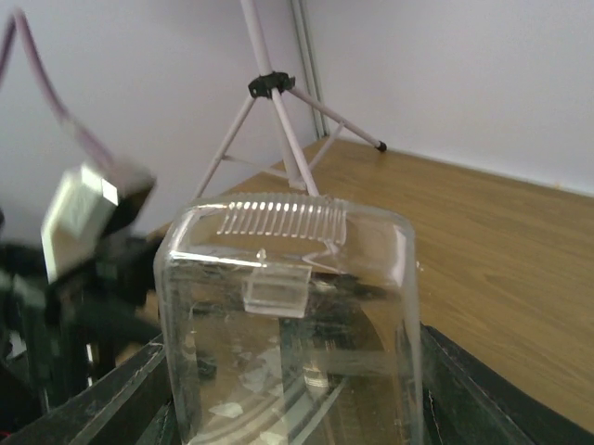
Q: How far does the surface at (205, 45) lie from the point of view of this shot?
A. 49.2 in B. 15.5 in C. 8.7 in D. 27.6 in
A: D
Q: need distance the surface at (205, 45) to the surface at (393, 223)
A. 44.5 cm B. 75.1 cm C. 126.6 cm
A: B
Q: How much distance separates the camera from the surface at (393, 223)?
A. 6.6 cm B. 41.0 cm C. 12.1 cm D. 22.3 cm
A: A
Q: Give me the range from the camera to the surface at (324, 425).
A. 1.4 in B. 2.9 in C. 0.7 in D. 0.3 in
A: B
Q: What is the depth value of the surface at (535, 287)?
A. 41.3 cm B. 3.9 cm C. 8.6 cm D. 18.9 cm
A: A
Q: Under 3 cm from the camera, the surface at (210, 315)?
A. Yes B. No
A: B
